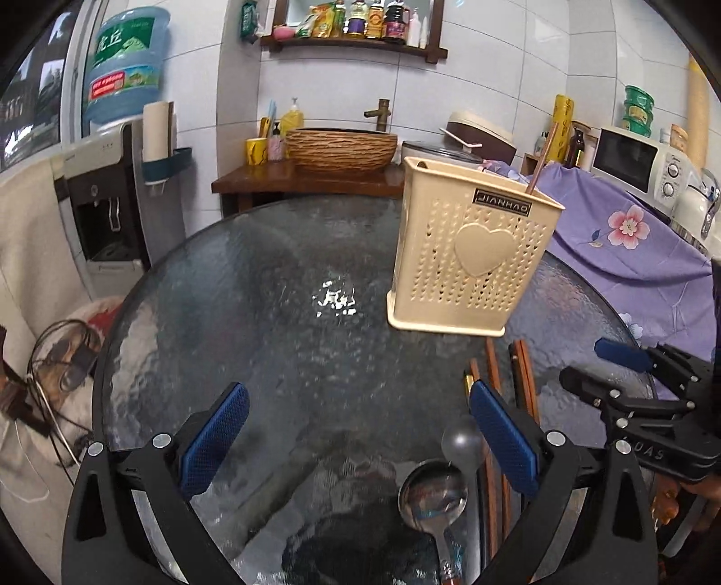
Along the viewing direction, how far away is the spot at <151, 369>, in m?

0.195 m

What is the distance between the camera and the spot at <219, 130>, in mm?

686 mm

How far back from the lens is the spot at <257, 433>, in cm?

17.2 cm

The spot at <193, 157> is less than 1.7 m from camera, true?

yep

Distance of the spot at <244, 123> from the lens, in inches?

33.5 in

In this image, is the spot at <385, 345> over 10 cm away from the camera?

yep

